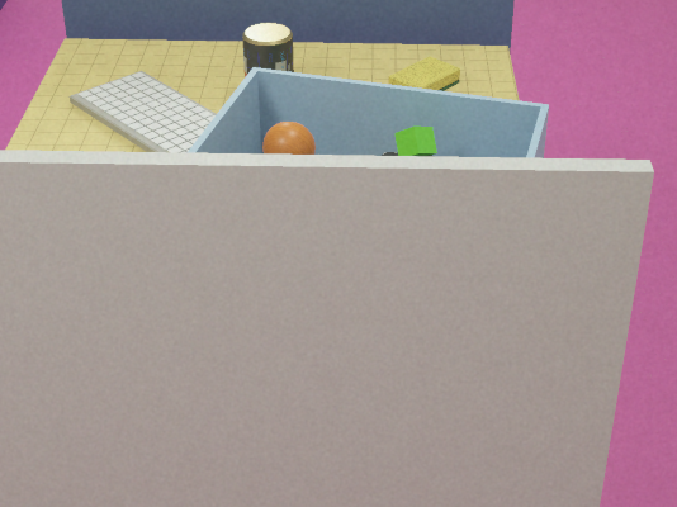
Looking at this photo, is the keyboard near (146, 113) farther from the camera than the spot at (275, 143)?
yes

How far into the scene is the block near (416, 141), counting from the camera? A rough figure will do. Say it as you would aloud.
one hundred forty-two centimetres

What depth does the camera see the spot at (99, 36) at? A rough figure will do. Say it as you would aloud.
two hundred six centimetres

Looking from the camera, how much further away is the sponge near (427, 75) than the spot at (486, 119)? A rough figure will do. Say it as you would aloud.
thirty-six centimetres

How far would I have to move to get from the keyboard near (146, 113) to the spot at (99, 36) in a straight line? A rough figure will do. Say it as you would aloud.
thirty-seven centimetres

the depth at the spot at (198, 112)? A rough figure will do. Say it as you would aloud.
one hundred seventy-six centimetres

Please report how much more distance separates the camera from the spot at (298, 90) than from the spot at (217, 308). A rough figure will do. Say it as you would aloud.
forty-five centimetres

If you measured straight from the sponge near (427, 75) to the spot at (217, 308) with a ruler, what would you get? A rough figure will do. Say it as you would aloud.
eighty-six centimetres

